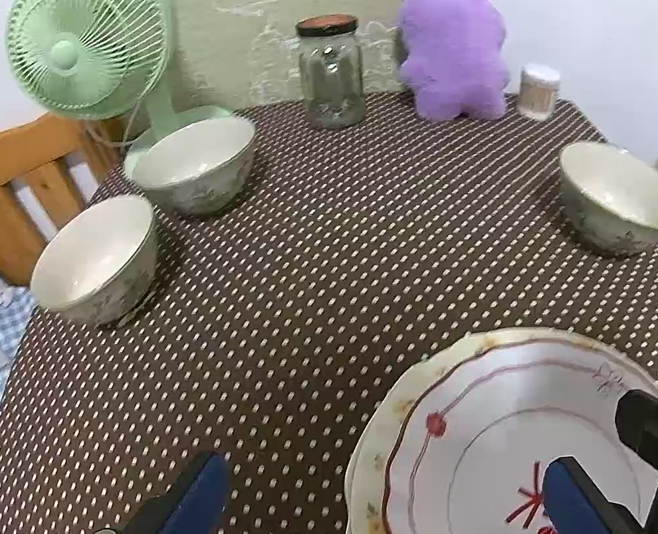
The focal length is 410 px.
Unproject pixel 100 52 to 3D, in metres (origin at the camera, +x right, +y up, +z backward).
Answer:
(-0.228, 0.220, -0.317)

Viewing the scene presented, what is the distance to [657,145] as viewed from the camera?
579 mm

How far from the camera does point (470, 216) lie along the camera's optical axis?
357 millimetres

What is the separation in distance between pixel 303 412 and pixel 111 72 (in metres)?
0.371

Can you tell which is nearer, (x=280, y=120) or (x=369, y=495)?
(x=369, y=495)

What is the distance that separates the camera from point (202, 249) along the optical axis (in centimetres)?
37.1

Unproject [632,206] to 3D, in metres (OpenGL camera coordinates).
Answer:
(0.279, 0.071, -0.305)

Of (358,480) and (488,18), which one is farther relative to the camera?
(488,18)

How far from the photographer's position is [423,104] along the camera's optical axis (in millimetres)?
474

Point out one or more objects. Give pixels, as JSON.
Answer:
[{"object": "green fan", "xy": [87, 43]}]

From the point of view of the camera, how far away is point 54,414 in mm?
269

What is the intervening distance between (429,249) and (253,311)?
0.492 ft

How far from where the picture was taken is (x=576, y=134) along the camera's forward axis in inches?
18.12

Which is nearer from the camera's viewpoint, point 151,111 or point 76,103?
point 76,103

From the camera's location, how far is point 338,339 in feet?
0.928

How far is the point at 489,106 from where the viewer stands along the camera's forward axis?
462mm

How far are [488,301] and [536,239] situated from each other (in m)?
0.091

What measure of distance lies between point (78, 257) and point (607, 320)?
451 millimetres
